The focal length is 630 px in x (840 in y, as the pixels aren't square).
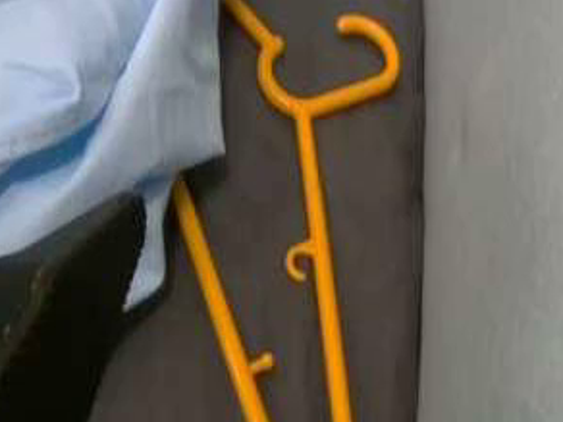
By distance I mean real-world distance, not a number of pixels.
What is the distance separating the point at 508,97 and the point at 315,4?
20.0 centimetres

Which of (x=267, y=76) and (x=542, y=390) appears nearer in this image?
(x=542, y=390)

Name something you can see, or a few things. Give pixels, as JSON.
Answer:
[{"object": "hanger", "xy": [322, 276]}]

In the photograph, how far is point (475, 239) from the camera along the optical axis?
0.330 metres

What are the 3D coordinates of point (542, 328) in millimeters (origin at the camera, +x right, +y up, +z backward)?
(114, -38, -262)

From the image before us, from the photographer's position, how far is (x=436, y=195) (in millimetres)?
397

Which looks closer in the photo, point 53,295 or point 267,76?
point 53,295

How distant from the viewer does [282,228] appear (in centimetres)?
39.1

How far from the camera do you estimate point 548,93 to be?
29.2 cm

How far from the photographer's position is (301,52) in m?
0.460

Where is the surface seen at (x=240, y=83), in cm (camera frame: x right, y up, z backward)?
(-2.7, 6.5, -43.3)

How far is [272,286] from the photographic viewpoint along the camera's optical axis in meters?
0.372

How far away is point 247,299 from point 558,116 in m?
0.185

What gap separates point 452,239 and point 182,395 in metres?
0.166

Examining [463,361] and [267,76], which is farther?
[267,76]

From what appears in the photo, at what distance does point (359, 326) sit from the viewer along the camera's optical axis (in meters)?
0.371

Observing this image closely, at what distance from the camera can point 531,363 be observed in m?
0.262

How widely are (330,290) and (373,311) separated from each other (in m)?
0.030
